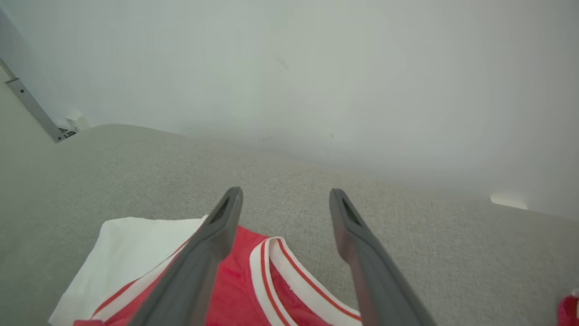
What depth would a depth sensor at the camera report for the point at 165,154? Roughly 37.9cm.
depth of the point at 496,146 Roughly 44.5cm.
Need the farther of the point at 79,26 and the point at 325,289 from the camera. The point at 79,26.
